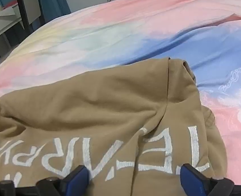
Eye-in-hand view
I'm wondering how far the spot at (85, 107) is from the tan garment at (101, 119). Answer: Around 2.2 centimeters.
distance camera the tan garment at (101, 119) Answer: Around 17.7 centimeters.
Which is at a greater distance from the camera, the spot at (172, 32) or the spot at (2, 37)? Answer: The spot at (2, 37).
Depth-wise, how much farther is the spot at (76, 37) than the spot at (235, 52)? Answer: Around 19.5 centimeters.
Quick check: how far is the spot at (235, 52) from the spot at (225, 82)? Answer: Around 9.1 centimeters.
